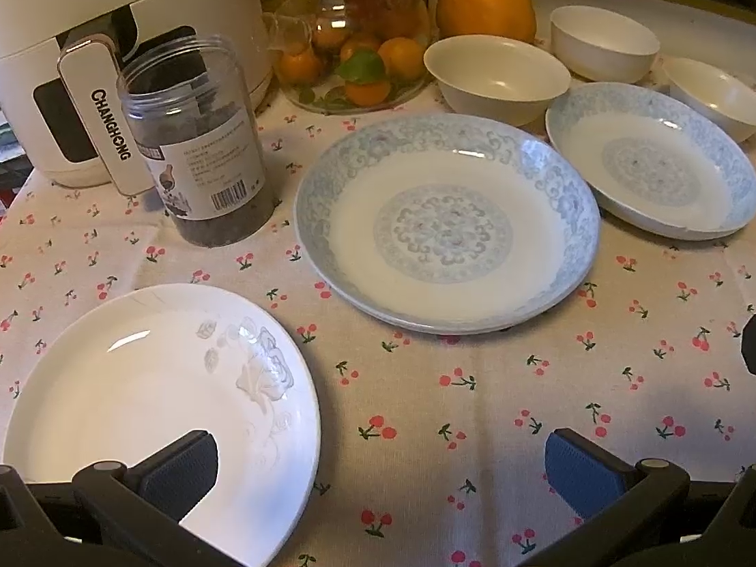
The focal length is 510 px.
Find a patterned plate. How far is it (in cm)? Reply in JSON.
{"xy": [443, 222], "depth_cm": 30.7}
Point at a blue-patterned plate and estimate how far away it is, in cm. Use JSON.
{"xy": [656, 161], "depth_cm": 34.5}
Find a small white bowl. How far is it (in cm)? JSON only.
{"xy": [496, 78], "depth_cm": 39.3}
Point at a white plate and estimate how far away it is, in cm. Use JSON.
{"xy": [166, 361], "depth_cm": 26.1}
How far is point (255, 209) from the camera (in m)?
0.311
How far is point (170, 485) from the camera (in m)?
0.110
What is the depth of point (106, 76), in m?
0.241
